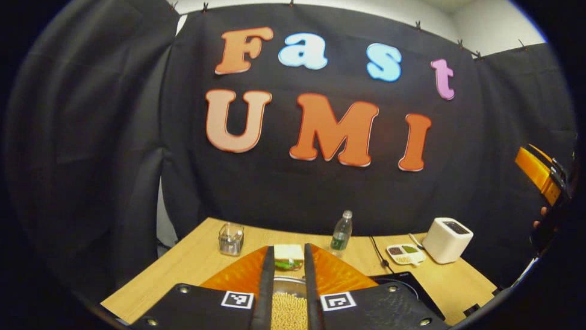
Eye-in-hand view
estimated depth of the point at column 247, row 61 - 65.0 cm
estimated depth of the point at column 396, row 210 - 73.8 cm
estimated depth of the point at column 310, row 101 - 66.0 cm
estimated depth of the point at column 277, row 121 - 70.0 cm
